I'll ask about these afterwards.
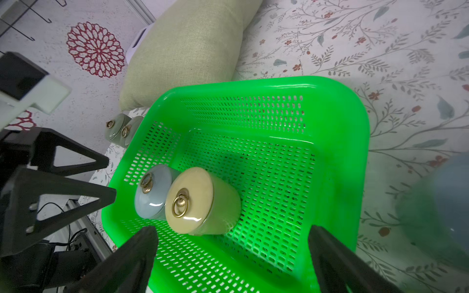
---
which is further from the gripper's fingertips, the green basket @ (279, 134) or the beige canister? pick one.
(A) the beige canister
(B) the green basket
(B) the green basket
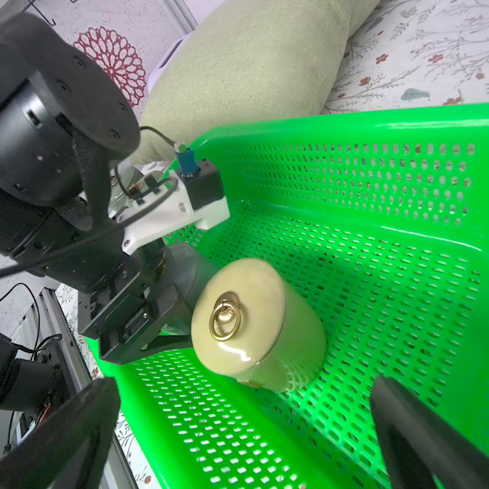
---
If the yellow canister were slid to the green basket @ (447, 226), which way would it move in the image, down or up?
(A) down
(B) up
(B) up
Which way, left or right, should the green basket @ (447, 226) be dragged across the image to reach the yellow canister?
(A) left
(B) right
(A) left
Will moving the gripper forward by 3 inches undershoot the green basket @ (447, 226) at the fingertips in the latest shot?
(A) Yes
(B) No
(A) Yes
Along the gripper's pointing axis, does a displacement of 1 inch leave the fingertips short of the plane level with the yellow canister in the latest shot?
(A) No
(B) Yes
(B) Yes
